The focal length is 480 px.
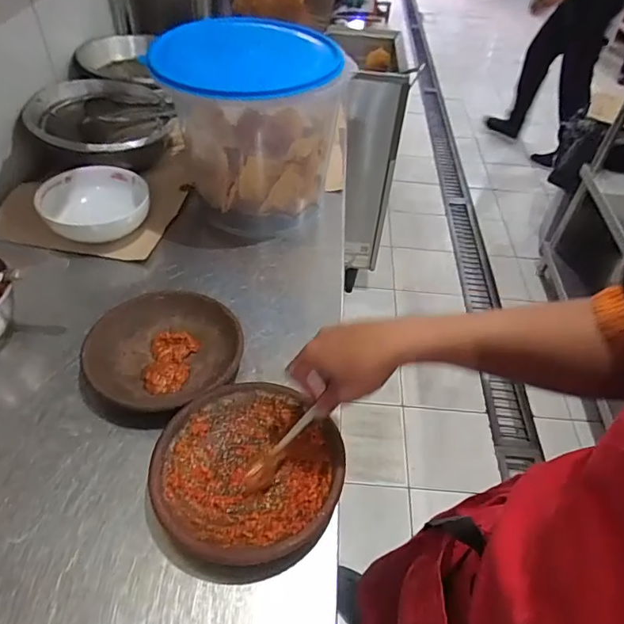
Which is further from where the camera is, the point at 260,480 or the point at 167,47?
the point at 167,47

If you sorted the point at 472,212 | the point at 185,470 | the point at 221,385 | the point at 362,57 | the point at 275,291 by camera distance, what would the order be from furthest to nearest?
the point at 472,212
the point at 362,57
the point at 275,291
the point at 221,385
the point at 185,470

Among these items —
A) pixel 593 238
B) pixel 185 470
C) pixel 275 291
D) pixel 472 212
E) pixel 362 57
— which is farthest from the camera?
pixel 472 212

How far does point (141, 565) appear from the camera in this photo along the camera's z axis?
0.469m

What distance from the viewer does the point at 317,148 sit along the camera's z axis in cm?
81.6

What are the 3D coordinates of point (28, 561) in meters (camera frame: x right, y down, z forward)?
(-0.279, 0.247, 0.461)

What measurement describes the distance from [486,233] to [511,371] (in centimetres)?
226.5

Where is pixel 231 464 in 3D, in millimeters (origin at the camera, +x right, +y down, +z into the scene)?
(-90, 172, 529)

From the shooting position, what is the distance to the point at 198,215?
0.889 m

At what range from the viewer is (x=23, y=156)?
2.924 ft

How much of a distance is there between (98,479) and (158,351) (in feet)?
0.592

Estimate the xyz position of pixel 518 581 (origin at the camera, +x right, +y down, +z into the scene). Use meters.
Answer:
(0.134, 0.176, 0.297)

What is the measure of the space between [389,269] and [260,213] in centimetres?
150.3

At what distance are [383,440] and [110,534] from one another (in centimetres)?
112.7

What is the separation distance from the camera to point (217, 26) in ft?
2.592

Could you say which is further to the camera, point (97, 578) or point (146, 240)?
point (146, 240)

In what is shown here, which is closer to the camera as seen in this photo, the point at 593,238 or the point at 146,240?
the point at 146,240

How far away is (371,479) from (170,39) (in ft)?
4.043

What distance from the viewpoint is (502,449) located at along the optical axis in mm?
1568

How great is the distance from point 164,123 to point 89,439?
0.640 m

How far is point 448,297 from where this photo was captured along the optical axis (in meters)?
2.056

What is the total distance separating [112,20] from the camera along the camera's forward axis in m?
1.180

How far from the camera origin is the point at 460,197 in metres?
2.741
